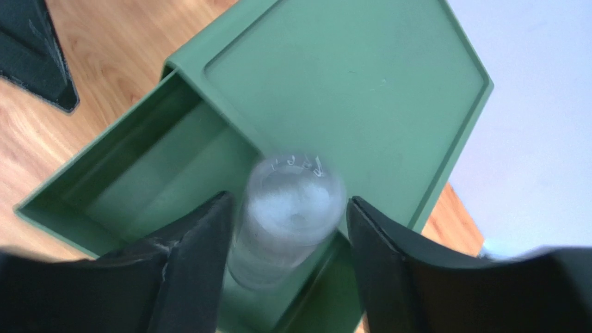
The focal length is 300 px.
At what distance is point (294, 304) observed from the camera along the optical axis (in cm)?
23.8

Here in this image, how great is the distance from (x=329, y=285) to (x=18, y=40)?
0.842 feet

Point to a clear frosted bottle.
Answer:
[288,222]

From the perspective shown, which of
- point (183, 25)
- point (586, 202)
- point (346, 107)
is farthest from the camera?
point (586, 202)

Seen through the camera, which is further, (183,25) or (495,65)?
(495,65)

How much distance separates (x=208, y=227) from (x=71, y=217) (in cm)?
10.1

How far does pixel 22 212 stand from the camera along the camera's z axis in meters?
0.12

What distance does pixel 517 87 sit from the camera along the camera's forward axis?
0.39 meters

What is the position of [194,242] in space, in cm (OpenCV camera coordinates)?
(-2.9, 2.2, 8.7)

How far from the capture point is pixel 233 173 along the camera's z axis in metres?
0.21

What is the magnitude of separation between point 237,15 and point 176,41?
0.23 metres

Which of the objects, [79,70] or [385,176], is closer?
[385,176]

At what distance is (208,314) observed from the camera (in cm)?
10.3

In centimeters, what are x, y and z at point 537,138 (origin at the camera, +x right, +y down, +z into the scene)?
(35.1, -3.8, 42.2)

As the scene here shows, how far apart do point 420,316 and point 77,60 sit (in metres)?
0.36

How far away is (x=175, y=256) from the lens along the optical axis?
7.5 centimetres

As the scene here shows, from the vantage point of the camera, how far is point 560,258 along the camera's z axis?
34 millimetres

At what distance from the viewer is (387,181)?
8.02 inches
